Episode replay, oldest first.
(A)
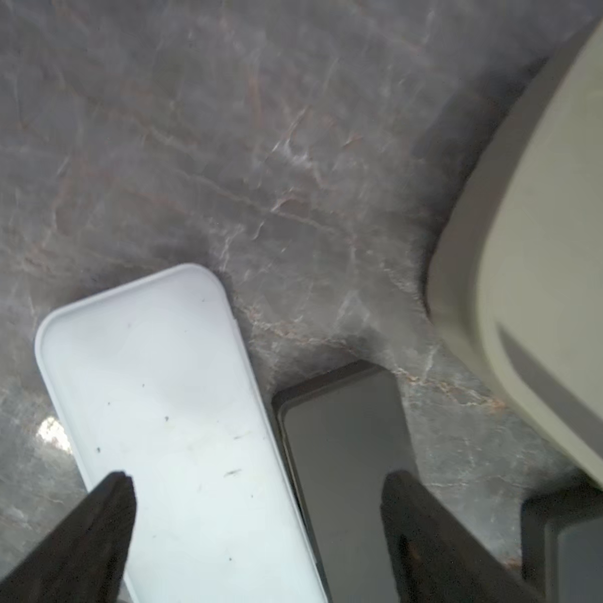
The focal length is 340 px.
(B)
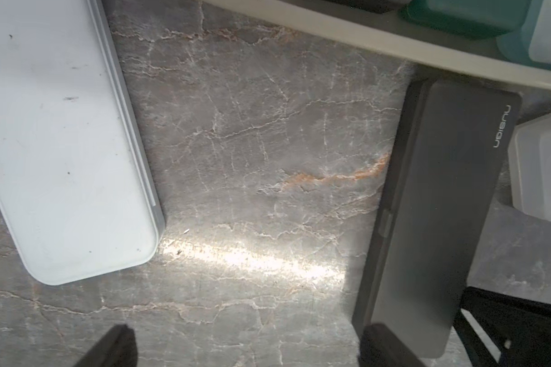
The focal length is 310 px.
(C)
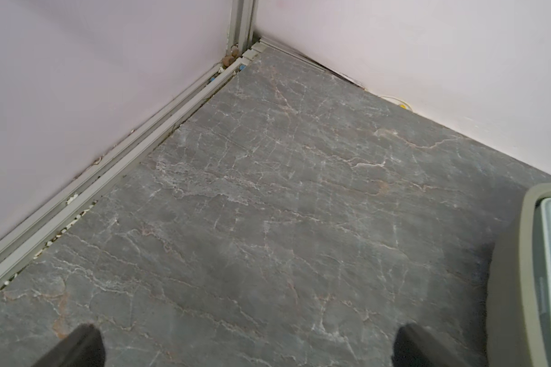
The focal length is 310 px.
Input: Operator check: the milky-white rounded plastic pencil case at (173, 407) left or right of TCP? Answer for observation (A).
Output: left
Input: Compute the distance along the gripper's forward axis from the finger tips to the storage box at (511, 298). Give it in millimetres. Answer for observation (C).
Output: 90 millimeters
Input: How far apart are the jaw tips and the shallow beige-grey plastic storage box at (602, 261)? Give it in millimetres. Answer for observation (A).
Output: 300 millimeters
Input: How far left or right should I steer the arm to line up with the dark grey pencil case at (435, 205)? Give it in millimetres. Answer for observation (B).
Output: right: 137 millimeters
